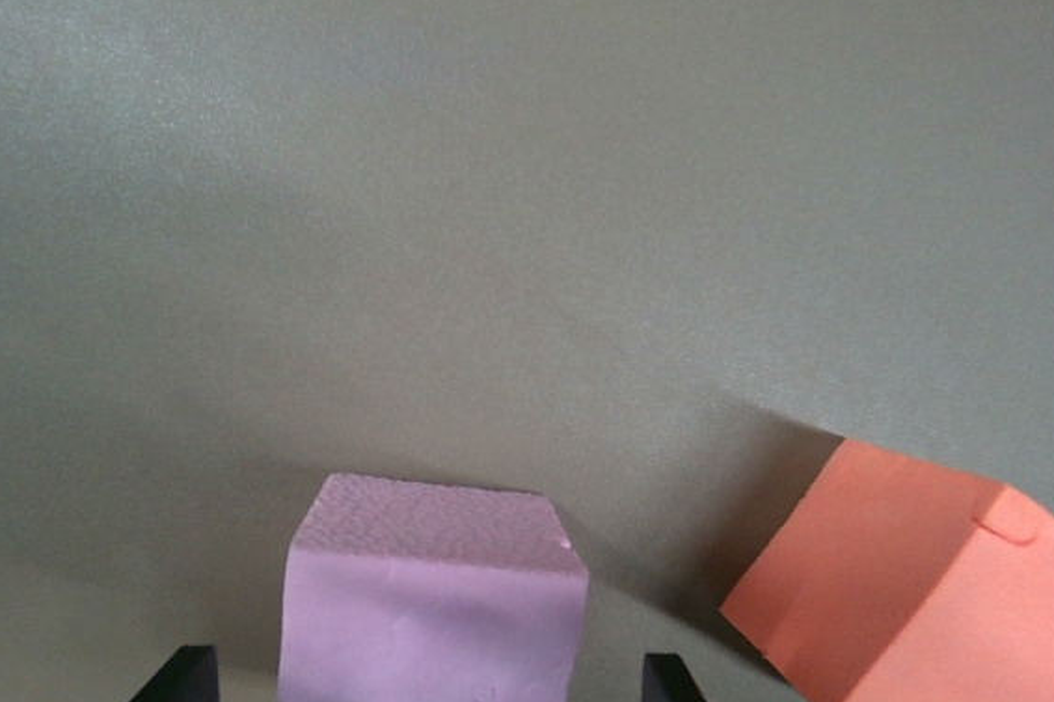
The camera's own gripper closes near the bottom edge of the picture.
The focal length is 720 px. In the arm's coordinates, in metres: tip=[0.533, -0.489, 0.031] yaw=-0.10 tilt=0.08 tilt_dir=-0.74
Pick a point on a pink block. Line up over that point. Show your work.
Pink block: at (425, 676)
Spot straight below the gripper: (431, 688)
Error right in the picture ≈ 0.000 m
Error up in the picture ≈ 0.014 m
Picture right, in the arm's axes = (cos(yaw), sin(yaw)) = (cos(-0.10), sin(-0.10)) = (0.995, -0.100)
Picture up, in the arm's axes = (-sin(yaw), cos(yaw)) = (0.100, 0.995)
Move = error right × picture right + error up × picture up = 0.000 × (0.995, -0.100) + 0.014 × (0.100, 0.995) = (0.001, 0.014) m
Goal = tip + move = (0.533, -0.489) + (0.001, 0.014) = (0.534, -0.475) m
Length of the move = √(0.001² + 0.014²) = 0.014 m
Already lined up (within 0.02 m)? 0.014 < 0.02, so yes
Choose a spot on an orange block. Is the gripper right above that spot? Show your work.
Orange block: at (918, 613)
Spot straight below the gripper: (431, 688)
Error right in the picture ≈ 0.101 m
Error up in the picture ≈ 0.021 m
Picture right, in the arm's axes = (cos(yaw), sin(yaw)) = (cos(-0.10), sin(-0.10)) = (0.995, -0.100)
Picture up, in the arm's axes = (-sin(yaw), cos(yaw)) = (0.100, 0.995)
Move = error right × picture right + error up × picture up = 0.101 × (0.995, -0.100) + 0.021 × (0.100, 0.995) = (0.103, 0.011) m
Goal = tip + move = (0.533, -0.489) + (0.103, 0.011) = (0.636, -0.478) m
Length of the move = √(0.103² + 0.011²) = 0.104 m
Lined up (within 0.02 m)? 0.104 ≥ 0.02, so no
